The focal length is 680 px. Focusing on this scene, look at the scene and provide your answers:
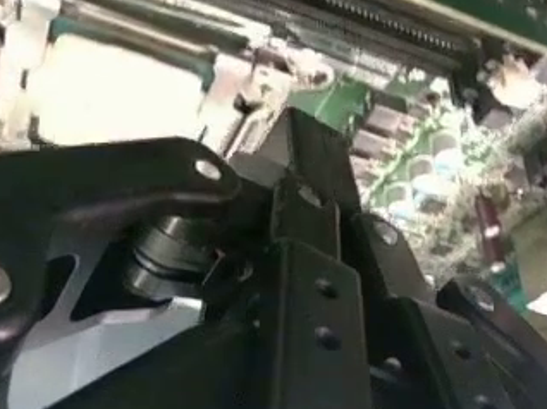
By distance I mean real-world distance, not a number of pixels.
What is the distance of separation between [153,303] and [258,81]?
0.276ft

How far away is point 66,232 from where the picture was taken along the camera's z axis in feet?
0.293

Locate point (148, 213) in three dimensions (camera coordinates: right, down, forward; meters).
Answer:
(-0.019, 0.001, 0.102)

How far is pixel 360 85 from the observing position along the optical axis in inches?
7.37

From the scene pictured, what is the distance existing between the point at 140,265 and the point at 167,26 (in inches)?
3.11

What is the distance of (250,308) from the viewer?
9.6cm

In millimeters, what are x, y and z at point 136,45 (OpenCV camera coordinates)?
(-35, -41, 172)

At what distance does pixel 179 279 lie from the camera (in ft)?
0.380

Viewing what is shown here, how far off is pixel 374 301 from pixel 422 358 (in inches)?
0.75

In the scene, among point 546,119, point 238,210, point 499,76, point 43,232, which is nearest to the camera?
point 43,232

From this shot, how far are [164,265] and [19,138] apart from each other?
107 mm

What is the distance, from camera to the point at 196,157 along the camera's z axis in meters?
0.118

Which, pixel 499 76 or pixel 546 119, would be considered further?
pixel 546 119

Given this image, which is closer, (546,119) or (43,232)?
(43,232)

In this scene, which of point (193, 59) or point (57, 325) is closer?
point (57, 325)

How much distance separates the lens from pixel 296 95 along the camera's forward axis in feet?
0.622

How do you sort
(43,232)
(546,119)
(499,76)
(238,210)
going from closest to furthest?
1. (43,232)
2. (238,210)
3. (499,76)
4. (546,119)

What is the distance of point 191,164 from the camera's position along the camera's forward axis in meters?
0.115

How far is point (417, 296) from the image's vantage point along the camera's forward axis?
113mm

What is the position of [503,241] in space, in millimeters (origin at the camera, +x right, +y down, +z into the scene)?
(79, 13, 238)

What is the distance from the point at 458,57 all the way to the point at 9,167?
121 millimetres

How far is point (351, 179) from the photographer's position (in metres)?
0.145

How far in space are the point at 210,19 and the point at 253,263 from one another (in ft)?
0.280
